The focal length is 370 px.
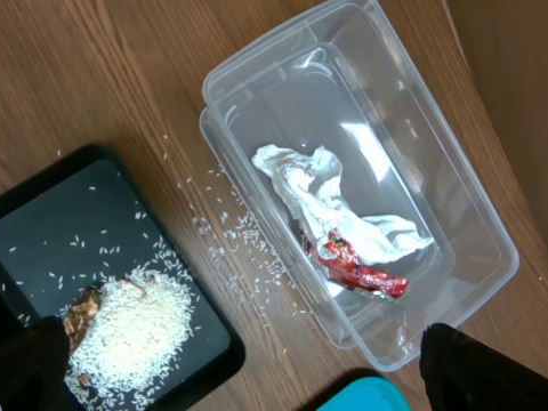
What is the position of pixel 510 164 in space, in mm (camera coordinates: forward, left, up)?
(516, -315, 54)

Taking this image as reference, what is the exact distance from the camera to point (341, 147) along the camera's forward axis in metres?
0.45

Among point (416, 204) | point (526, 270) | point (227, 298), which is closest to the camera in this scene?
point (227, 298)

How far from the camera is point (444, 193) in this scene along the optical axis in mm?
427

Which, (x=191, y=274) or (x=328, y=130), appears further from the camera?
(x=328, y=130)

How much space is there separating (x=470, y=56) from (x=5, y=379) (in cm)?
57.4

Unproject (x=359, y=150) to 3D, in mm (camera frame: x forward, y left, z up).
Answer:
(452, -101, 66)

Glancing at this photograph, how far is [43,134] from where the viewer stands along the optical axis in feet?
1.19

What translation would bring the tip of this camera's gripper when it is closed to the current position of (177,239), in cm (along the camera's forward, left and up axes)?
(30.3, 9.8, -0.3)

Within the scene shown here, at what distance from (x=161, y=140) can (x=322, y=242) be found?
0.662 feet

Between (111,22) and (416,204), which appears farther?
(416,204)

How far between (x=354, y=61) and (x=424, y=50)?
0.410 feet

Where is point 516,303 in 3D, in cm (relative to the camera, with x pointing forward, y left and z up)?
(51.5, -32.3, -13.1)

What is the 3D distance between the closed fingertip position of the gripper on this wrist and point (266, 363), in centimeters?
36.0

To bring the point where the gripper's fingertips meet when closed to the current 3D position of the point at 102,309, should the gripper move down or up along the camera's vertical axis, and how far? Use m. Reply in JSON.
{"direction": "down", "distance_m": 0.074}

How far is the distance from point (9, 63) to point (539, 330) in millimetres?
722

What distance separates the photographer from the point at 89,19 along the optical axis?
37.6 centimetres

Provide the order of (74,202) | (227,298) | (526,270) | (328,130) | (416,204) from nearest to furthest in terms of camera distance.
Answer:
1. (74,202)
2. (227,298)
3. (328,130)
4. (416,204)
5. (526,270)

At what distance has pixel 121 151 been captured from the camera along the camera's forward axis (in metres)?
0.38

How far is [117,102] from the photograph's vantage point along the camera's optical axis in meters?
0.38

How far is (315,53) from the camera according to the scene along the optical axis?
0.43m

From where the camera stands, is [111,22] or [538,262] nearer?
[111,22]

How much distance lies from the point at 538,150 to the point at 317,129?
27.7 cm

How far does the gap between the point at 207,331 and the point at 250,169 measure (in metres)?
0.20

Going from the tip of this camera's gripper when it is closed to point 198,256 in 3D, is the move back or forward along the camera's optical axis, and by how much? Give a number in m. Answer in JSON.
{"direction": "forward", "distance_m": 0.309}

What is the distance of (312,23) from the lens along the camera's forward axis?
0.33 meters

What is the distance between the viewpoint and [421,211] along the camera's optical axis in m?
0.47
